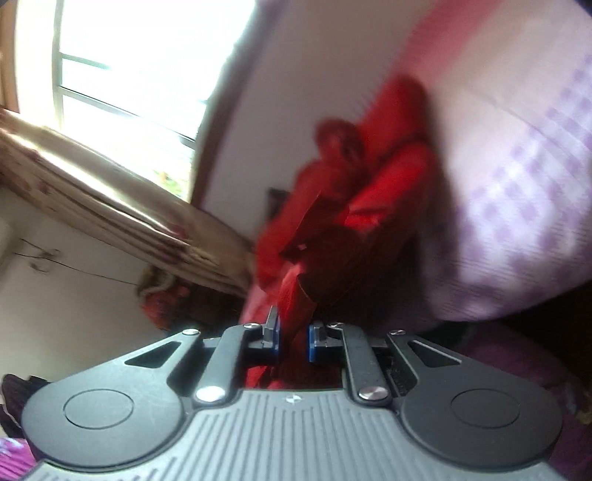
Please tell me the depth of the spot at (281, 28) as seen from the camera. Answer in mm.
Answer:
544 millimeters
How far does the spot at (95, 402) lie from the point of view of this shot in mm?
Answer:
45 millimeters
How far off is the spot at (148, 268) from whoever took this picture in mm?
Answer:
1384 millimeters
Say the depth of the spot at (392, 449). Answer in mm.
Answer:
40 millimeters
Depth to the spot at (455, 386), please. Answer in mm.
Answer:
54 millimeters
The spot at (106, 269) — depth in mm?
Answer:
1458 millimeters
